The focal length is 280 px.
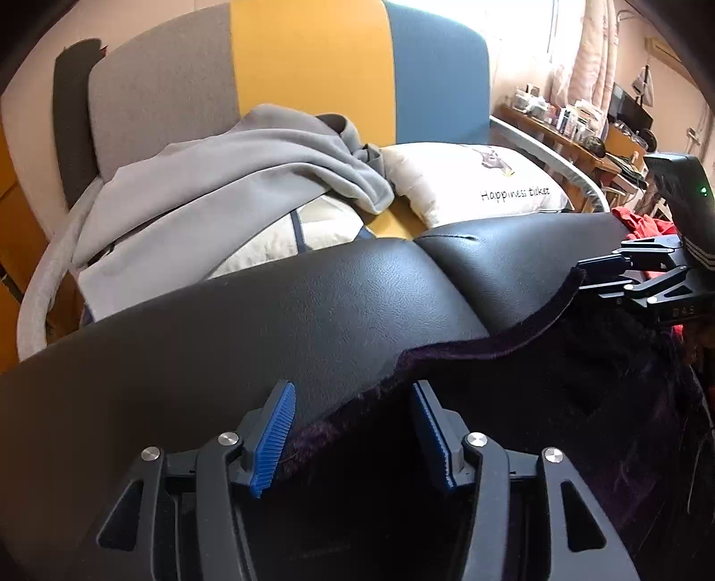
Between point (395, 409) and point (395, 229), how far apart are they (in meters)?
0.455

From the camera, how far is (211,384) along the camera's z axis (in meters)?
0.142

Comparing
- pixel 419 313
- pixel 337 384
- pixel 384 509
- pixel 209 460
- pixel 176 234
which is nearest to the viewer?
pixel 209 460

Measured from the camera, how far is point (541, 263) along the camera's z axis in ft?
0.704

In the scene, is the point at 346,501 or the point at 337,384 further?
the point at 337,384

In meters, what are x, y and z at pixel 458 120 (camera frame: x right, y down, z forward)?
(0.318, -0.565, 0.638)

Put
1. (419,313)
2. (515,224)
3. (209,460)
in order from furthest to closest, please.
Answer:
(515,224) → (419,313) → (209,460)

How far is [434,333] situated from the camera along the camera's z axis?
167 mm

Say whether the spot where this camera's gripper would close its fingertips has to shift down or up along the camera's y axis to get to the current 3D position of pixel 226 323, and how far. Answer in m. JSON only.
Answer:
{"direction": "up", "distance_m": 0.026}

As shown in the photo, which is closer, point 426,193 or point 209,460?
point 209,460

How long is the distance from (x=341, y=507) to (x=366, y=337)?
0.098 metres

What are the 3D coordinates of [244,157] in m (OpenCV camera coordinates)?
(-0.174, -0.245, 0.370)

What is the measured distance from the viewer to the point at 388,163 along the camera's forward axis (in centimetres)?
55.3

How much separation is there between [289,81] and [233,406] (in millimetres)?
646

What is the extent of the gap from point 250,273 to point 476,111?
2.852 ft

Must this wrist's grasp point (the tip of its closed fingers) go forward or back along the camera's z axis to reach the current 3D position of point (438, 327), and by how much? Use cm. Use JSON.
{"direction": "forward", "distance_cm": 3.9}

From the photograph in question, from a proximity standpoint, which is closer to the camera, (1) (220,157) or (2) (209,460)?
(2) (209,460)

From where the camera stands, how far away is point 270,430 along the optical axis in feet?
0.280

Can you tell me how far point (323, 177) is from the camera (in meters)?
0.411

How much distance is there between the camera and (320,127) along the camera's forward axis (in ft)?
1.504

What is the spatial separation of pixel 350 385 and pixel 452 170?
0.524 meters

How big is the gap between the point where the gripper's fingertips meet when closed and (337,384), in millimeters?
19

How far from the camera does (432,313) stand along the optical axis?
0.176 m

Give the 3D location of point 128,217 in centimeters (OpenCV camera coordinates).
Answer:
(-35.7, -14.7, 31.4)

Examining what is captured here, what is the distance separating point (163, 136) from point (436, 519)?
0.753 meters

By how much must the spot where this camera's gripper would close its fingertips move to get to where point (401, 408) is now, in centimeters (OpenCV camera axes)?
(2.5, 1.5, 0.1)

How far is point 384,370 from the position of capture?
152mm
